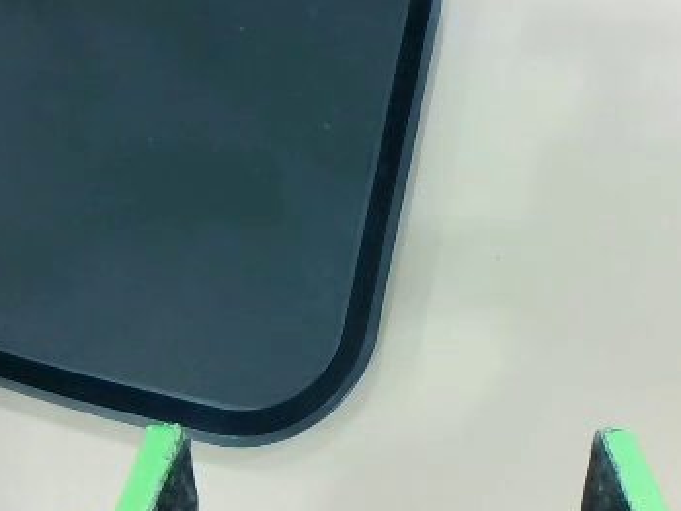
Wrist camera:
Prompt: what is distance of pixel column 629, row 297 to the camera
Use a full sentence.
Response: Pixel column 629, row 297 sits 313 millimetres from the camera.

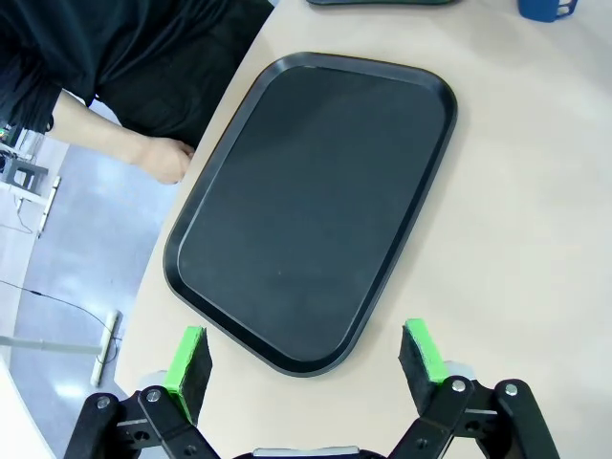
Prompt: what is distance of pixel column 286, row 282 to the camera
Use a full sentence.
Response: Pixel column 286, row 282 sits 345 millimetres from the camera.

